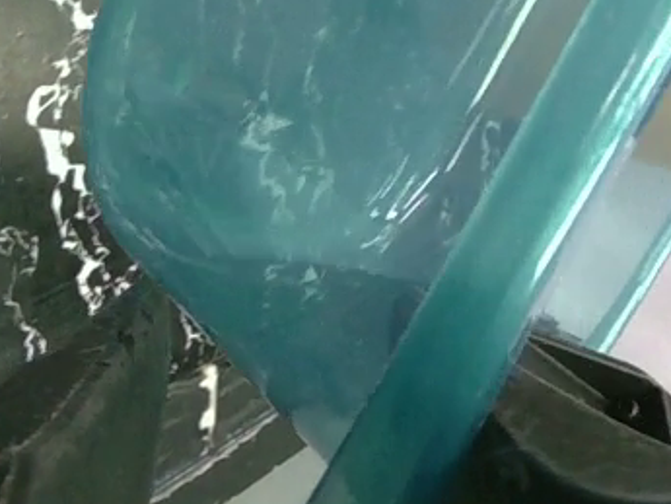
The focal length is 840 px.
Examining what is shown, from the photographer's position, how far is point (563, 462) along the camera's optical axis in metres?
0.072

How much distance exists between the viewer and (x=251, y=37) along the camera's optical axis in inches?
5.16

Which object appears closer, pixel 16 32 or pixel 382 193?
pixel 382 193

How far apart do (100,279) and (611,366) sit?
297 mm

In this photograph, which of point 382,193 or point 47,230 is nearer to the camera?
point 382,193

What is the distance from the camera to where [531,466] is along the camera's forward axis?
0.073m

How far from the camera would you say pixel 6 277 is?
41.7 cm

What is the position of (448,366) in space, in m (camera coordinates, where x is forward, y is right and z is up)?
(0.096, 0.013, -0.013)

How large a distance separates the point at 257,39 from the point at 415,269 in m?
0.045

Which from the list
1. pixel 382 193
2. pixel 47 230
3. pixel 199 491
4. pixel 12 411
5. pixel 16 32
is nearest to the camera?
pixel 12 411

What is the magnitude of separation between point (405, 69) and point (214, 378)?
476 mm

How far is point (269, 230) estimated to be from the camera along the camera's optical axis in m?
0.127

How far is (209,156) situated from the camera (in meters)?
0.131

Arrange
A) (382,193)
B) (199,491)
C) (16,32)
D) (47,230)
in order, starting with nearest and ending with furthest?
(382,193) → (16,32) → (47,230) → (199,491)

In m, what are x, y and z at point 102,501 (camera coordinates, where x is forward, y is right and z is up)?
(0.101, -0.028, -0.030)

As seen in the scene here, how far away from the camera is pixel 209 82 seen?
133 mm

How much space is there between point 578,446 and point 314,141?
0.064 meters

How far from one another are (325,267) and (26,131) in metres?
0.314

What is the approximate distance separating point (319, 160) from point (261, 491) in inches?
22.67

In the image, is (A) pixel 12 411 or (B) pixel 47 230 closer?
(A) pixel 12 411

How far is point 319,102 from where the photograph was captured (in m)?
0.127

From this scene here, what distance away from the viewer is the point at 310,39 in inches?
5.03

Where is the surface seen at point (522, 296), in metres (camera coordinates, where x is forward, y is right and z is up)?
(0.094, 0.020, -0.005)
